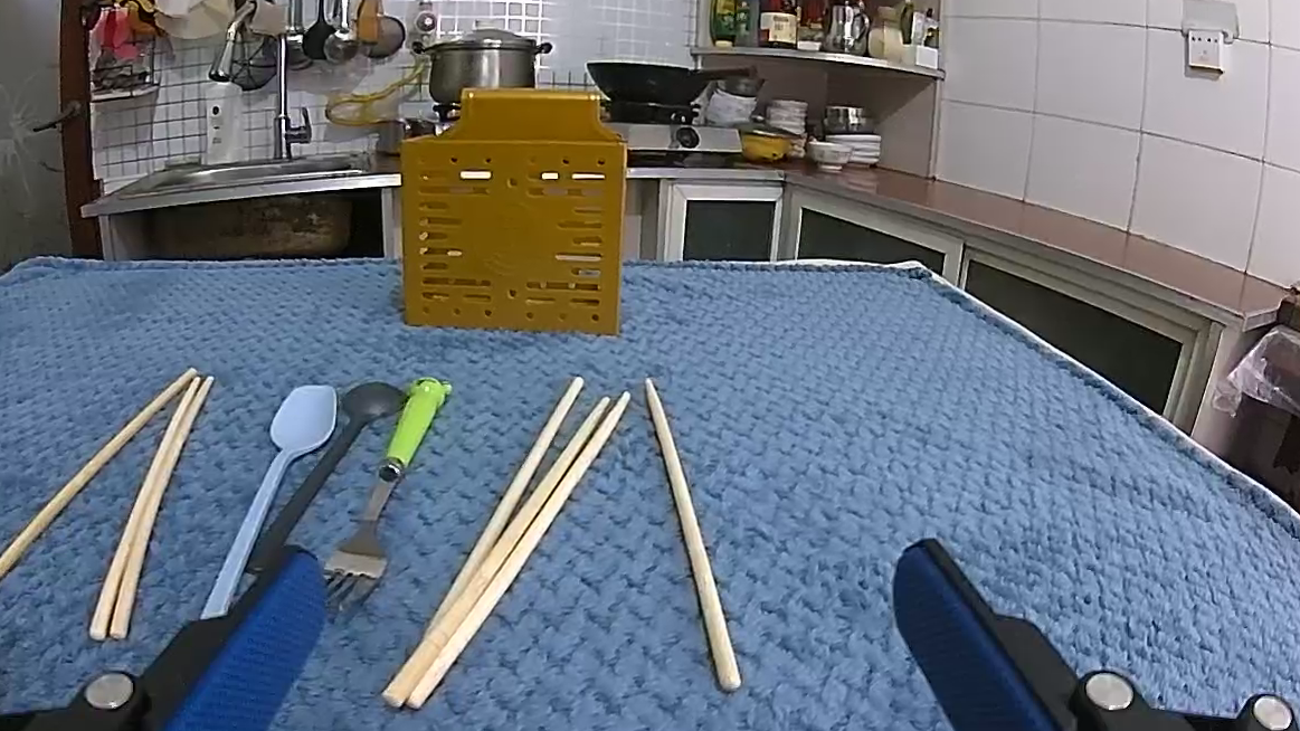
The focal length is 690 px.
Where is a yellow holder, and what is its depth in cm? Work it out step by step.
Pixel: (513, 214)
Edges: (401, 204), (623, 214)
Size in pixels = √((623 − 401)² + (214 − 204)²) = 222 px
Physical size ≈ 15.1 cm
Distance from the camera = focal length × physical size ÷ size in pixels = 690 × 15.1 ÷ 222 = 46.9 cm
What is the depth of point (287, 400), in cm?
33.1
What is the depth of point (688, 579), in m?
0.237
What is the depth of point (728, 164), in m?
1.532
